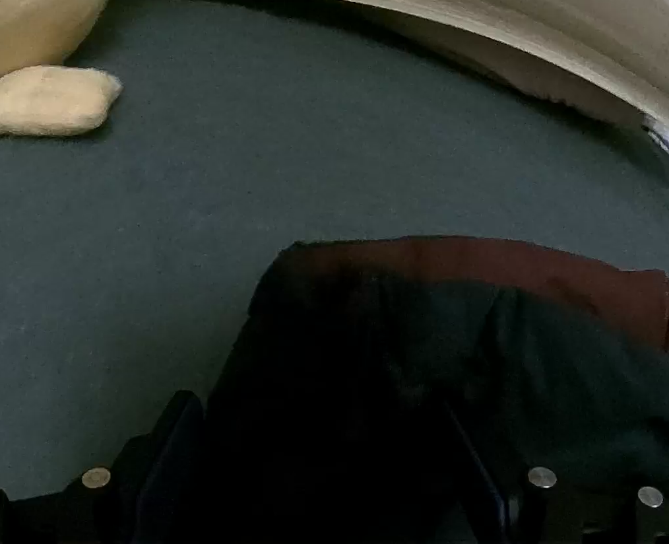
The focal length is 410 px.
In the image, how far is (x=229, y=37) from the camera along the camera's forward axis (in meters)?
0.296

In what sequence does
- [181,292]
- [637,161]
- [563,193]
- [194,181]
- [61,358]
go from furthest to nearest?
[637,161], [563,193], [194,181], [181,292], [61,358]

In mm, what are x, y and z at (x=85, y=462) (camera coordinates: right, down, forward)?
(-89, 67, 113)

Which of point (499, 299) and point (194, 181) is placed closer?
point (499, 299)

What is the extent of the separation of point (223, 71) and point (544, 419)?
291 mm

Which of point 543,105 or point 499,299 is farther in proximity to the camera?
point 543,105

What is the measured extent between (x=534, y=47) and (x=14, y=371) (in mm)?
501

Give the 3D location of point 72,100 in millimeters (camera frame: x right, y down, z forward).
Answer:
(-140, -96, 171)

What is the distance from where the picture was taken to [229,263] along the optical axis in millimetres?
179

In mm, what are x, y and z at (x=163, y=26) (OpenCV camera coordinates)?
(-144, -217, 281)

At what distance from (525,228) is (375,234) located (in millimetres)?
136

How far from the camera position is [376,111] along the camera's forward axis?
293 mm

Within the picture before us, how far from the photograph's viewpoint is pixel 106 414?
0.411 ft

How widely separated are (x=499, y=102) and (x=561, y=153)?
0.301 ft

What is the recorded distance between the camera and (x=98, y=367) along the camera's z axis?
0.133m

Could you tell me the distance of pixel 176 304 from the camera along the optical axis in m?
0.159

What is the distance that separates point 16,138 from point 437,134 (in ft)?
0.989

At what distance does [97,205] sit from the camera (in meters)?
0.171

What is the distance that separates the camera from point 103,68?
22.8 centimetres

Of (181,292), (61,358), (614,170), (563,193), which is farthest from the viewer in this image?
(614,170)

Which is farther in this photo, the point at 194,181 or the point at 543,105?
the point at 543,105

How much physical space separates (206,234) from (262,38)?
0.226 meters

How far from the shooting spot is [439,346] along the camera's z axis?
142 millimetres
